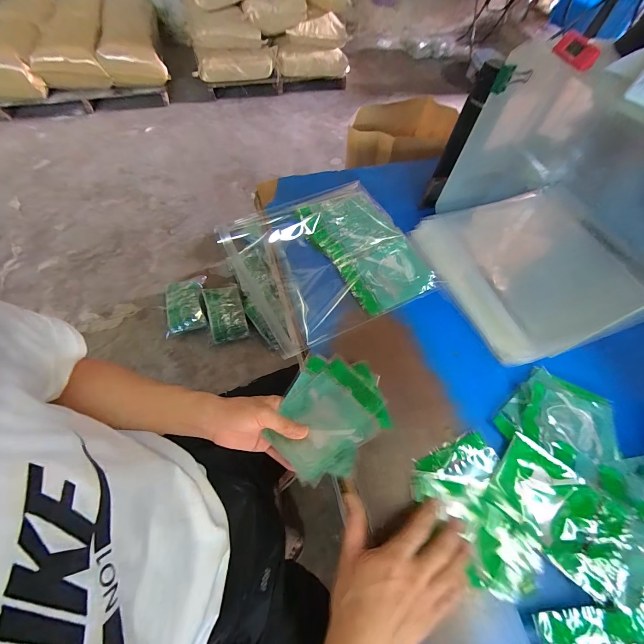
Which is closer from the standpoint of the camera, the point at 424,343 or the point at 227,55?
the point at 424,343

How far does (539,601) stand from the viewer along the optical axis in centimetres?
31.3

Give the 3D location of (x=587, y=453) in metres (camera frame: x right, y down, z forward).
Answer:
(0.357, 0.177, 0.396)

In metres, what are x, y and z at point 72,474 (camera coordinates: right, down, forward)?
(-0.203, 0.125, 0.240)

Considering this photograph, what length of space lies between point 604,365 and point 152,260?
1.645m

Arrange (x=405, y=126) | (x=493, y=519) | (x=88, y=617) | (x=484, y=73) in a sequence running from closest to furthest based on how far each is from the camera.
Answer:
(x=88, y=617)
(x=493, y=519)
(x=484, y=73)
(x=405, y=126)

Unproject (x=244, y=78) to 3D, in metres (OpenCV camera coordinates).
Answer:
(-0.542, -1.711, 2.068)

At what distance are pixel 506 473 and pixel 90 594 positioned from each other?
44.4 centimetres

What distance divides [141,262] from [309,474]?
4.890ft

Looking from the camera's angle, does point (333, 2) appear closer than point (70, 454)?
No

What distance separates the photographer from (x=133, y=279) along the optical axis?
142.6 centimetres

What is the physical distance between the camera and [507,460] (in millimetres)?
388

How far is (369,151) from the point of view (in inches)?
35.19

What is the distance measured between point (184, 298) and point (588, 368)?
132.9 centimetres

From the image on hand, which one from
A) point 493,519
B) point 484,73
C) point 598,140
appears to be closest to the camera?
point 493,519

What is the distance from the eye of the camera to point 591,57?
0.326 m

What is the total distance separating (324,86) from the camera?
2.041m

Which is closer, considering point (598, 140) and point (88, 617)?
point (88, 617)

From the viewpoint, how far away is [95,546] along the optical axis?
245 mm

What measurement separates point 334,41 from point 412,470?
2.336 m

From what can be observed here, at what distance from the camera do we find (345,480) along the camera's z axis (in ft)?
1.184

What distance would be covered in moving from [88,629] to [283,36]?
255.5 centimetres

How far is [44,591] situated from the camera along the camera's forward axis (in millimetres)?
194
